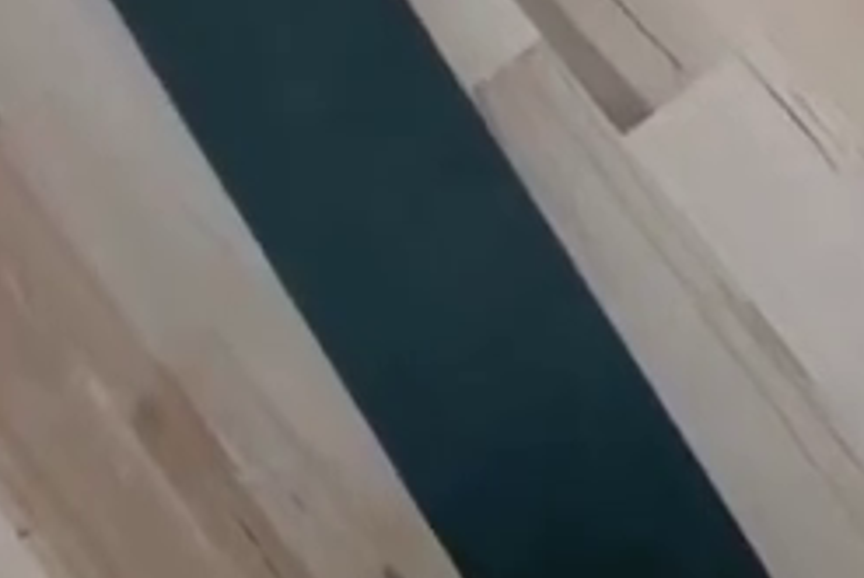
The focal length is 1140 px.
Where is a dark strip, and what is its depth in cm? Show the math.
Position in the image: (505, 397)
Edge pixels: (396, 469), (613, 334)
Apparent span = √((613 - 396)² + (469 - 334)²) = 256 px
Actual span ≈ 6.0 cm
Depth = focal length × actual span / apparent span = 1140 × 6.0 / 256 = 26.7 cm
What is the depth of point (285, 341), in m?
0.271
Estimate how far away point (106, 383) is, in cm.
27.4
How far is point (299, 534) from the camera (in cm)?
26.9
